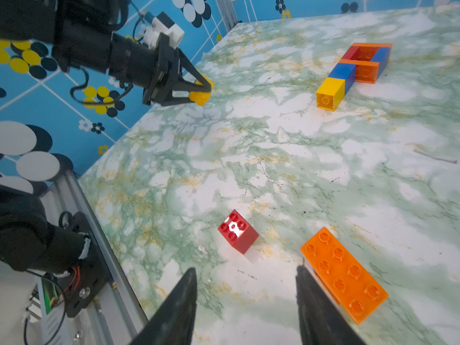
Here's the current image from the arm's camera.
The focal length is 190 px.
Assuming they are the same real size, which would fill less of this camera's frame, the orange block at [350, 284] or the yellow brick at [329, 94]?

The yellow brick.

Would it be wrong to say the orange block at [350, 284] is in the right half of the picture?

No.

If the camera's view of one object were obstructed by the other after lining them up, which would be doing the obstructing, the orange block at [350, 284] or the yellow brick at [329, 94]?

The orange block.

